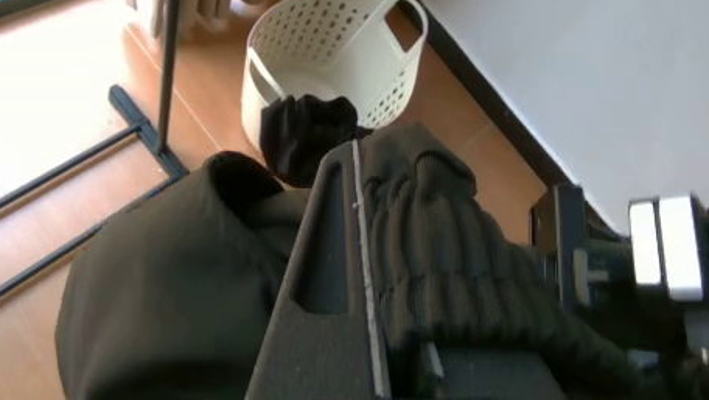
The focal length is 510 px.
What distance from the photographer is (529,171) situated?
5.885ft

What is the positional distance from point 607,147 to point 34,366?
154.6cm

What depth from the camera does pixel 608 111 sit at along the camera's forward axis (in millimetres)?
1428

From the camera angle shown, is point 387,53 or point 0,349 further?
point 387,53

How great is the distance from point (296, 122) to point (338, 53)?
0.43 m

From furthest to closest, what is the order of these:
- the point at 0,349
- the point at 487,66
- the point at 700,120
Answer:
1. the point at 487,66
2. the point at 700,120
3. the point at 0,349

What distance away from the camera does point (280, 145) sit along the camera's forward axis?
1.10 meters

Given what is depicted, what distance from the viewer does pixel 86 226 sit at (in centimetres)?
114.2

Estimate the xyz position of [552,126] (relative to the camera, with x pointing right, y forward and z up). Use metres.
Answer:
(0.608, 1.577, 0.226)

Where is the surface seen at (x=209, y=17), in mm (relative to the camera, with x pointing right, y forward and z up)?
(-402, 1377, 505)

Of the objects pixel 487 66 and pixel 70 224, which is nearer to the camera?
pixel 70 224

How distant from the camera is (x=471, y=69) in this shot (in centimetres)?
166.9

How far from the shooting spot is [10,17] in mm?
1196

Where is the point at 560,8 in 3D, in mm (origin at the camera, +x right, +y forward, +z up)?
(556, 1372, 517)

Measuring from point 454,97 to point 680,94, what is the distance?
0.67 m

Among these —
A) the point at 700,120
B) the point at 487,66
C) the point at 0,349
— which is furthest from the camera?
the point at 487,66

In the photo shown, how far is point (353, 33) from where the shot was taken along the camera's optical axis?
4.411 ft

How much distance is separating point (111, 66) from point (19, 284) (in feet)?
1.89

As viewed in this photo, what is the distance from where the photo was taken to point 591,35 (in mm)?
1350

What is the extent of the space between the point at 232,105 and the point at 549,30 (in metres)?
0.91

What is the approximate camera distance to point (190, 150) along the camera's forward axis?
4.263 ft

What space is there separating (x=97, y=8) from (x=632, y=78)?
141.9 cm

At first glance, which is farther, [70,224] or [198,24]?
[198,24]
